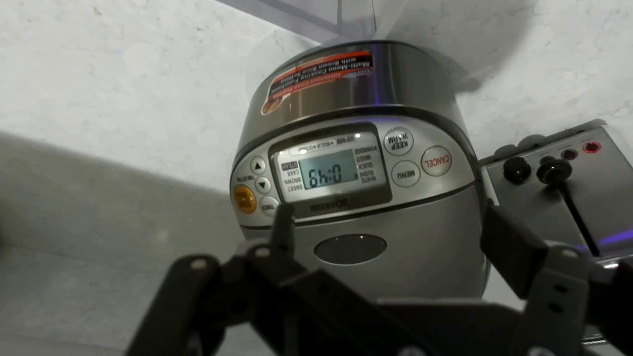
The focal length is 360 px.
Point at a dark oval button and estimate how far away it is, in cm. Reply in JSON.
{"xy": [350, 248], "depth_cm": 28.8}
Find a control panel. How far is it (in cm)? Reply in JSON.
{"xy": [345, 167], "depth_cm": 26.7}
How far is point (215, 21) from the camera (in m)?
0.355
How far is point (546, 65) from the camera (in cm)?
37.9
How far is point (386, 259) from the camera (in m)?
0.295
